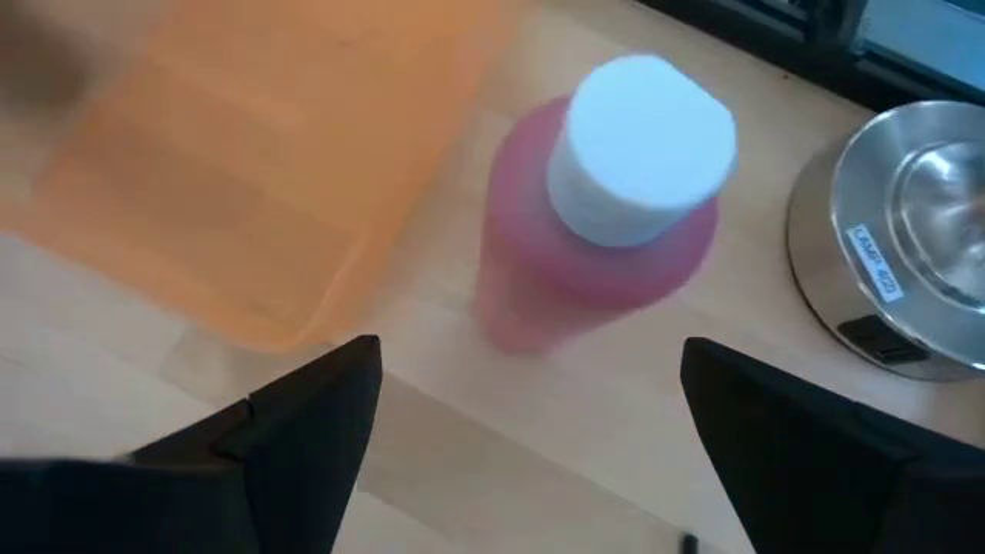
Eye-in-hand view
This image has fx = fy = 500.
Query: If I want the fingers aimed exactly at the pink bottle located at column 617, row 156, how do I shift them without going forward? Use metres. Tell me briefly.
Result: 0.011 metres to the right and 0.045 metres up.
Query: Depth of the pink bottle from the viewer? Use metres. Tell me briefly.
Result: 0.083 metres.
